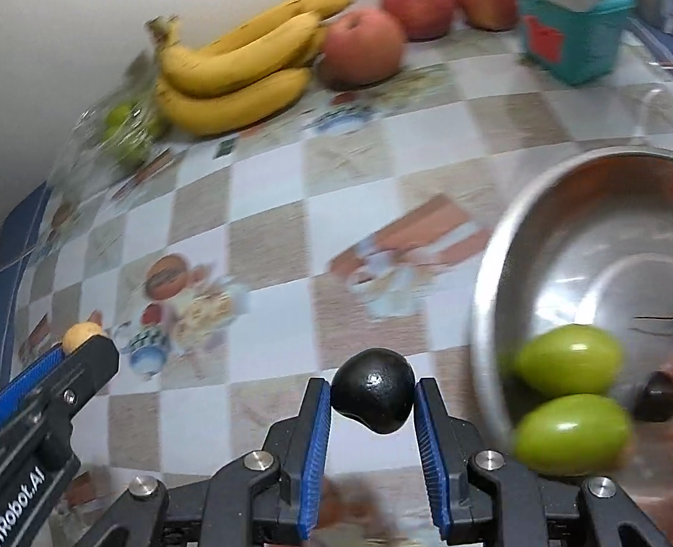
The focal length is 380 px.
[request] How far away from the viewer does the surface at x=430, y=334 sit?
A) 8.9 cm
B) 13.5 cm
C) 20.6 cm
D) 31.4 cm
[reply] C)
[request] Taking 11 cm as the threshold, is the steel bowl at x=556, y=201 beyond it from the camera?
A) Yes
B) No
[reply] A)
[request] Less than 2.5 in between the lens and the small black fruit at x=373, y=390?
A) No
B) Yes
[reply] A)
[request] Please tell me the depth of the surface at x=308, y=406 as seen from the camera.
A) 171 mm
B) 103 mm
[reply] B)
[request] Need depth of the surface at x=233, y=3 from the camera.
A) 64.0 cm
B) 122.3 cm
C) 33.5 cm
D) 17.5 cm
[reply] C)
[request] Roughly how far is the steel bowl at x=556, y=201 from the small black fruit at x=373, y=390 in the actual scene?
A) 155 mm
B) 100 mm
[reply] A)
